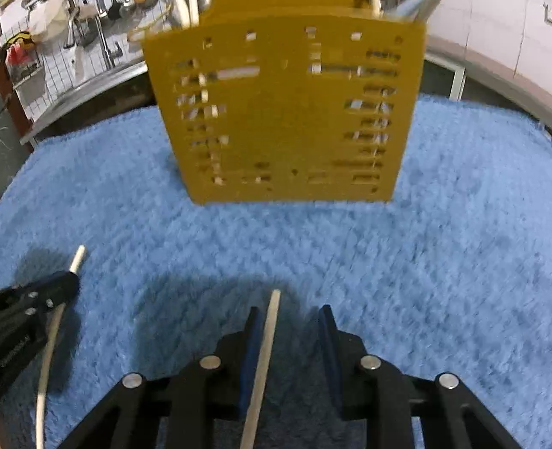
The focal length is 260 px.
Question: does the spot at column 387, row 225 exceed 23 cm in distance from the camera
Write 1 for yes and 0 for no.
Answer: 0

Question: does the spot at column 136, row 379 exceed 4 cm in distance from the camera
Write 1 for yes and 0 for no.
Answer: 1

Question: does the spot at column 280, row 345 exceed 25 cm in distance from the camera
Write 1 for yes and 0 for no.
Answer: 0

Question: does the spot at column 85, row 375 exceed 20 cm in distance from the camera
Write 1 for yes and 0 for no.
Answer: 0

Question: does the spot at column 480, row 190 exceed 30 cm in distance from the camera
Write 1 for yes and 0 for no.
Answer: 0

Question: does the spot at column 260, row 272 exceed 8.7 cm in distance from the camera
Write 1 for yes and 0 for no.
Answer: 1

